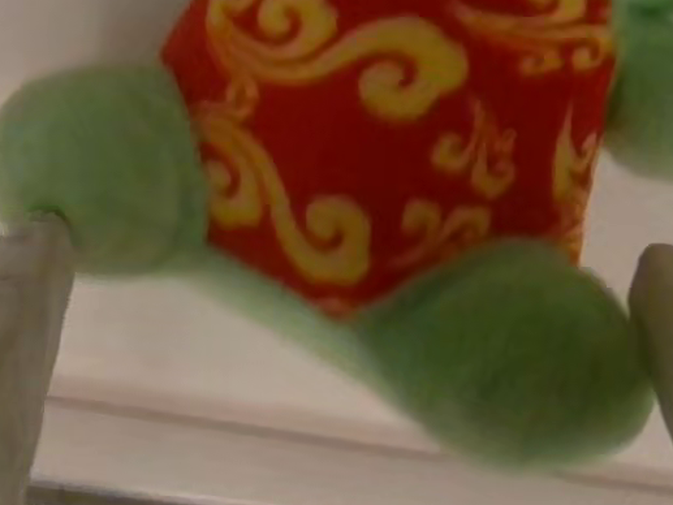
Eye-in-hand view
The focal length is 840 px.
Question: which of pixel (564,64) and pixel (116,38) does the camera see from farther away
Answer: Pixel (116,38)

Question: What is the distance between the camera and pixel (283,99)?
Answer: 0.131 metres

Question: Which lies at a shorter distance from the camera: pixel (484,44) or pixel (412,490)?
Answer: Pixel (484,44)

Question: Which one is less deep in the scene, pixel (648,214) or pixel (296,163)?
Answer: Pixel (296,163)

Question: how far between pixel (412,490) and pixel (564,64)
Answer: 0.126 metres

